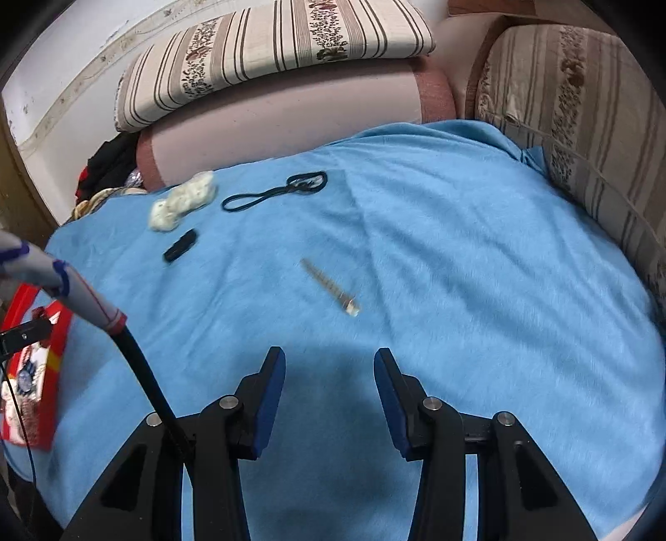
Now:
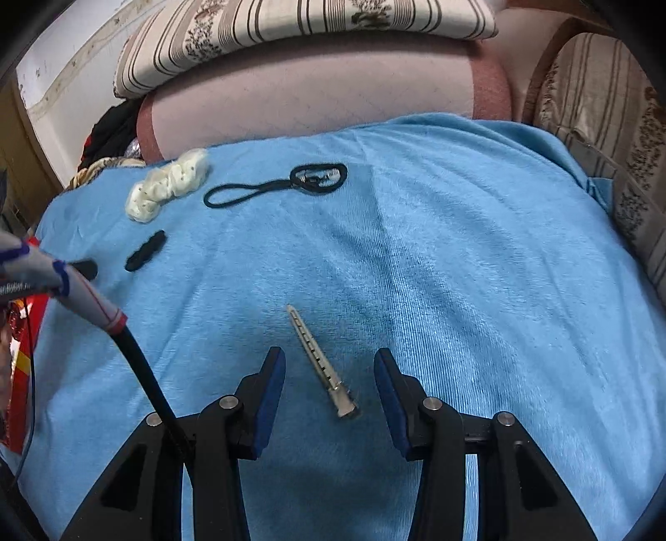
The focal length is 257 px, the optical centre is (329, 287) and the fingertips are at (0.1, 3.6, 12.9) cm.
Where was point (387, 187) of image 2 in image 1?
[358, 183]
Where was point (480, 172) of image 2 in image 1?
[430, 163]
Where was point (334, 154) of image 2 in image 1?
[315, 165]
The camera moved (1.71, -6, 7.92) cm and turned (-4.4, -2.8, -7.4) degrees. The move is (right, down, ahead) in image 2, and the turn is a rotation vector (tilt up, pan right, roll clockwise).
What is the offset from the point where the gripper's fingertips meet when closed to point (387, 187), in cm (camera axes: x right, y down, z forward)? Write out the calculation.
In image 1: (358, 183)
Lens distortion: too large to triangulate
Depth by eye ≈ 21.1 cm
Right of the camera ≈ 5.2 cm
Down from the camera ≈ -8.8 cm
From the fingertips = (right, down, depth) - fingertips = (5.2, -8.8, 21.1) - (0.1, 3.6, 12.9) = (5.1, -12.4, 8.2) cm
Is that point where the fingertips would close? no
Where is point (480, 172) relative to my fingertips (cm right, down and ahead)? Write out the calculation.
In image 1: (430, 163)
Lens distortion: too large to triangulate
Depth by eye ≈ 22.4 cm
Right of the camera ≈ 16.7 cm
Down from the camera ≈ -12.7 cm
From the fingertips = (right, down, depth) - fingertips = (16.7, -12.7, 22.4) - (0.1, 3.6, 12.9) = (16.6, -16.3, 9.5) cm
Is that point where the fingertips would close? no
